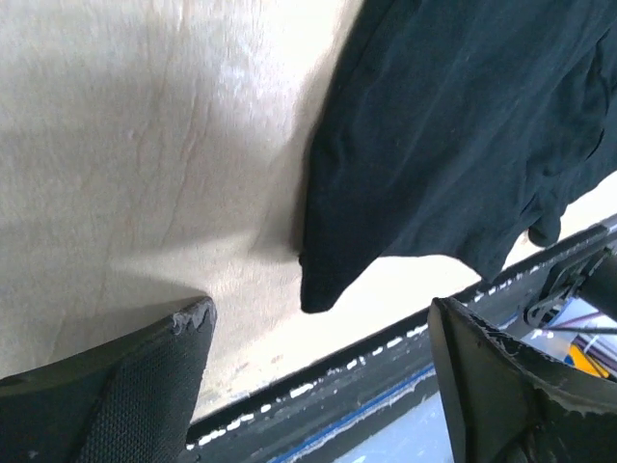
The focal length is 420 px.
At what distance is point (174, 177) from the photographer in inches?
4.70

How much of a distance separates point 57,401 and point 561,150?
24.4 centimetres

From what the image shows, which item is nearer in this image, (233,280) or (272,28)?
(272,28)

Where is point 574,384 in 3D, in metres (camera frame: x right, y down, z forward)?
(0.049, 0.028, 0.070)

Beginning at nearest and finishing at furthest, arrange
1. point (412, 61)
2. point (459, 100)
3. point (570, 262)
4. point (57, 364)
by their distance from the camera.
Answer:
point (57, 364) → point (412, 61) → point (459, 100) → point (570, 262)

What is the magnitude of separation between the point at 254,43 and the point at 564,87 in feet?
0.574

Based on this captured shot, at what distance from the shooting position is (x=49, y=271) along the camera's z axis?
115mm

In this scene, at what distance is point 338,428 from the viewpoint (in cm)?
27.9

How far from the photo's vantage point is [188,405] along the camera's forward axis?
0.423 feet

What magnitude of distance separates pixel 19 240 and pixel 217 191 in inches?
1.97

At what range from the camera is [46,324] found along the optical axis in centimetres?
12.3

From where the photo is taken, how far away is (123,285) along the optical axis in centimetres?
13.0

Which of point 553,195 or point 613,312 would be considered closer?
point 553,195

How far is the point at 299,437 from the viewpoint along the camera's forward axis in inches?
10.01

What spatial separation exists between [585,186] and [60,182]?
1.096 ft

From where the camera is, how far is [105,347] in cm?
9.9

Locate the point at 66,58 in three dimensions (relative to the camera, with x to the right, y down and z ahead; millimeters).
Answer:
(-50, -36, 91)
